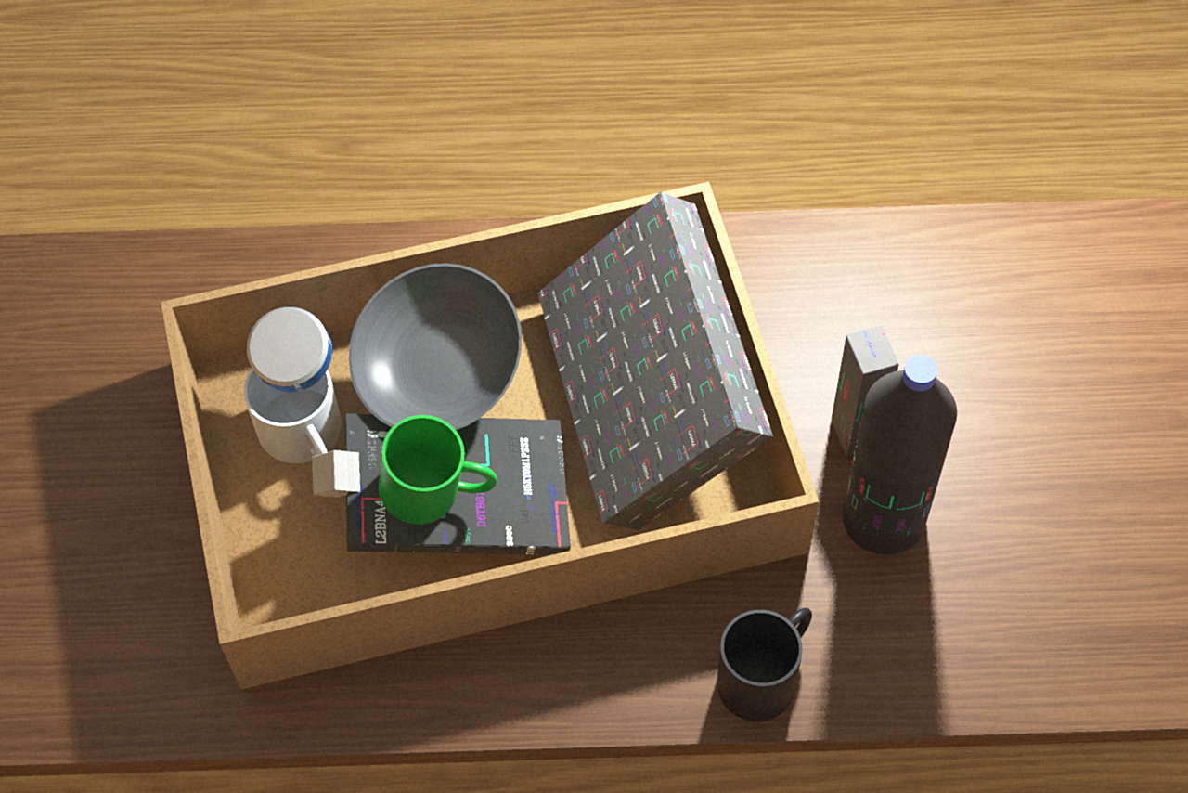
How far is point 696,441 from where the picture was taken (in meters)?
1.978

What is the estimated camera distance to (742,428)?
76.64 inches

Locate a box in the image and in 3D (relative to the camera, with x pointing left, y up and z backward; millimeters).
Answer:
[858, 378], at (-265, 18, -1997)

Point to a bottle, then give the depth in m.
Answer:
(898, 458), 1.887 m

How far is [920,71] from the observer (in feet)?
10.863

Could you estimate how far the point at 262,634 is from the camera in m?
1.913

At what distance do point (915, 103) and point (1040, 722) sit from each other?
5.027ft

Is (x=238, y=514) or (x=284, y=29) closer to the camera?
(x=238, y=514)

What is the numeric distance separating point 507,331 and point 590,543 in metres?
0.239

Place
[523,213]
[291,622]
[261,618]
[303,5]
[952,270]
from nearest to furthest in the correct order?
[291,622], [261,618], [952,270], [523,213], [303,5]

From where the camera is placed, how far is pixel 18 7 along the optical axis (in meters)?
3.414

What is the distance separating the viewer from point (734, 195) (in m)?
3.195

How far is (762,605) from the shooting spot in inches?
80.58

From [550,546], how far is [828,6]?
64.75 inches

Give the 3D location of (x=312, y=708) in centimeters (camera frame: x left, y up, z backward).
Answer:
(28.3, -31.4, -200.0)

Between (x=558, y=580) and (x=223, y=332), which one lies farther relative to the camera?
(x=223, y=332)

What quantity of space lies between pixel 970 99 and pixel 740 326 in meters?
1.320

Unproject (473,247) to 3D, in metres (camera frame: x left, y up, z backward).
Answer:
(0.129, 0.160, -2.139)

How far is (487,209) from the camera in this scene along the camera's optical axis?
319.1 centimetres
